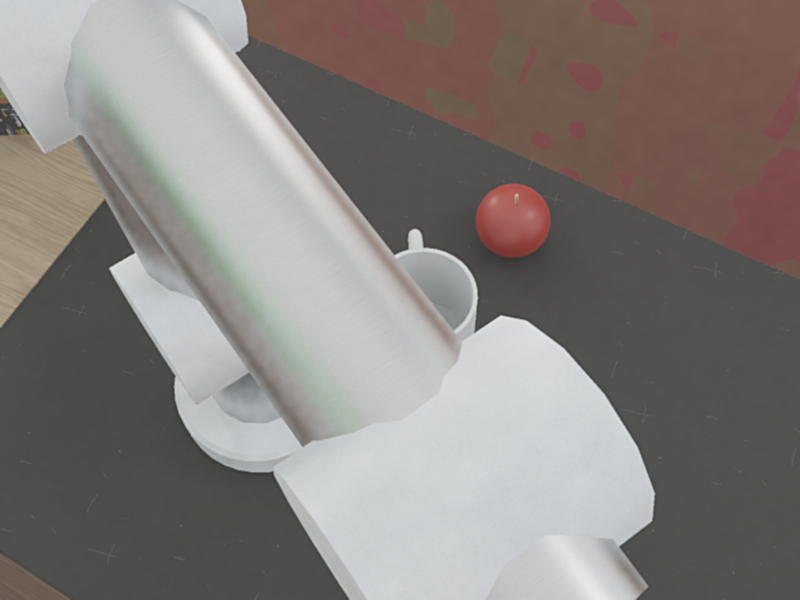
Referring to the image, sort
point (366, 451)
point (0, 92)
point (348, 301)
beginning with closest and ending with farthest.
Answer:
1. point (366, 451)
2. point (348, 301)
3. point (0, 92)

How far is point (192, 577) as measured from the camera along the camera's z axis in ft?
2.409

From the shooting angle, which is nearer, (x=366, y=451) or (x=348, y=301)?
(x=366, y=451)

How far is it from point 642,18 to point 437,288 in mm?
507

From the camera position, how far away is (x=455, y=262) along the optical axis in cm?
75.6

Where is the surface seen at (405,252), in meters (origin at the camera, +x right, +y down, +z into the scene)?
(0.004, -0.037, 0.760)

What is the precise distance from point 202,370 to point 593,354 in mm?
355

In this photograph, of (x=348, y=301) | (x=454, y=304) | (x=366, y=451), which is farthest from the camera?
(x=454, y=304)

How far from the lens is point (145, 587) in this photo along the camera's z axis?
73.2cm

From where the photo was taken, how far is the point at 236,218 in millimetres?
398

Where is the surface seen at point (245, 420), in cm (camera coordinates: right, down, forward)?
(-12.0, 9.4, 75.0)

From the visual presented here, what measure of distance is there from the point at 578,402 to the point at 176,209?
0.608 ft

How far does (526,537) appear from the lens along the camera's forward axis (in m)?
0.351

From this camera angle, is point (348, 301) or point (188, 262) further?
point (188, 262)

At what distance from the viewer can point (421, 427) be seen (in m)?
0.363

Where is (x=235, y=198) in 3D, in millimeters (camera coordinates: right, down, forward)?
(-68, -42, 399)

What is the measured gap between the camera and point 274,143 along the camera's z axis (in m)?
0.416

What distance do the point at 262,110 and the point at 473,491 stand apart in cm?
19.2

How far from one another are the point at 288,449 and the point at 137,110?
383 mm

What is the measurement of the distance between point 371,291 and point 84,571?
46.8 cm

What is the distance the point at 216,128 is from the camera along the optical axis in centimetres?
41.1

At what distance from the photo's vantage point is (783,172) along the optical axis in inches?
47.12
